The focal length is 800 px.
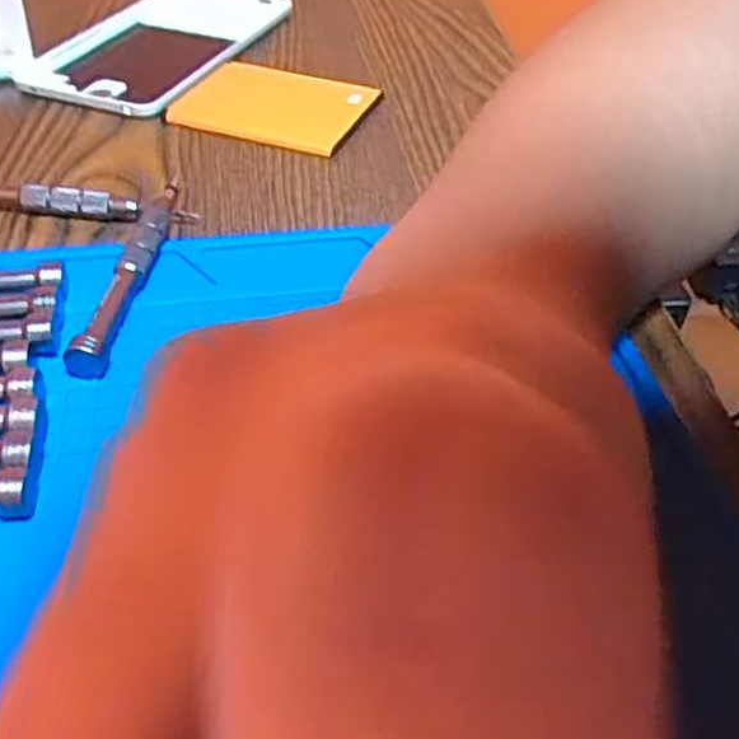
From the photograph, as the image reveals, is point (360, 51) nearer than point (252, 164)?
No

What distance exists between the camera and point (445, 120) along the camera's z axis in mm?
365

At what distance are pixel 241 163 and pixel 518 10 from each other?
2.051ft

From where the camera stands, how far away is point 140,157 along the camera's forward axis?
0.326 m

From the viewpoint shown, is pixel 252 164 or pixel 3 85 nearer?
pixel 252 164

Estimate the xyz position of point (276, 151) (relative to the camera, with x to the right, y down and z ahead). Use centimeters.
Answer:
(-3.9, -9.1, 33.2)

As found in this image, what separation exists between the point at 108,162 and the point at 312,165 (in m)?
0.083

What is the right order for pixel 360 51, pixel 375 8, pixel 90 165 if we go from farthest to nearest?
pixel 375 8 → pixel 360 51 → pixel 90 165

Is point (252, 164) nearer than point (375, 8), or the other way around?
point (252, 164)

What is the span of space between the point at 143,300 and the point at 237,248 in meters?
0.040

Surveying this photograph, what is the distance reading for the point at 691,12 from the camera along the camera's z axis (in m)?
0.261

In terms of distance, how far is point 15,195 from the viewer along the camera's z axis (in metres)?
0.291

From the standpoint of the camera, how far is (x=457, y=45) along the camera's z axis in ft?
1.410

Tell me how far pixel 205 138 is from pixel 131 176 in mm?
41

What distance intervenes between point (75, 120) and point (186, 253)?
122 millimetres

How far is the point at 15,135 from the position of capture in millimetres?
339

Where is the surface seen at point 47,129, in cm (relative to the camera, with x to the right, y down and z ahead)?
(-13.9, -10.4, 34.4)

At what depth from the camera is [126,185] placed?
0.312 m

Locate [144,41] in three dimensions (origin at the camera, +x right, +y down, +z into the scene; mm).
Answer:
(-122, -178, 431)

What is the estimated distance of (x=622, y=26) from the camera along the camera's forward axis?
0.248m

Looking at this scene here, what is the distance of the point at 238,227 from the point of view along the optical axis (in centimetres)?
29.7

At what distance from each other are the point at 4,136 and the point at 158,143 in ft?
0.218

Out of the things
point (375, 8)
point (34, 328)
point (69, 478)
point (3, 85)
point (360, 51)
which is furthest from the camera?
point (375, 8)
